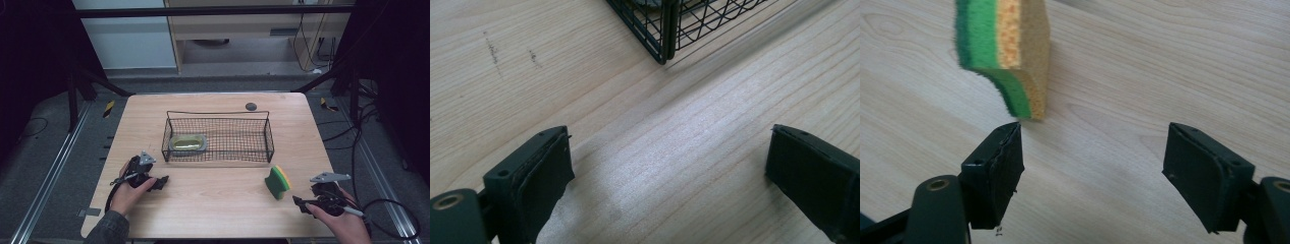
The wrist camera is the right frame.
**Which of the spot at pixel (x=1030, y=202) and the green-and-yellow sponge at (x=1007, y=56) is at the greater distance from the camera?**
spot at pixel (x=1030, y=202)

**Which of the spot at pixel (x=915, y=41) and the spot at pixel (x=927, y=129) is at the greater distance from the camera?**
spot at pixel (x=915, y=41)

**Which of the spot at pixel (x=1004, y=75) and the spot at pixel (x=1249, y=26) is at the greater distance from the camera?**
spot at pixel (x=1249, y=26)

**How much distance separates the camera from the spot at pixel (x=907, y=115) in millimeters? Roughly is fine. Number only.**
175

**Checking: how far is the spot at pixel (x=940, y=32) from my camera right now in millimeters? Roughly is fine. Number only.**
200

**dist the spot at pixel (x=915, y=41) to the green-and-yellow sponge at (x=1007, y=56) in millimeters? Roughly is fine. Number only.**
170

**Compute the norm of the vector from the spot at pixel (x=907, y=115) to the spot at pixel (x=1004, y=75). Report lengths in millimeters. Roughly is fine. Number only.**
132

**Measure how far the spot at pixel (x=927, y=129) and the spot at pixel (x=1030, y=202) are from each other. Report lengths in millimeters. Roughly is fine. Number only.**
100

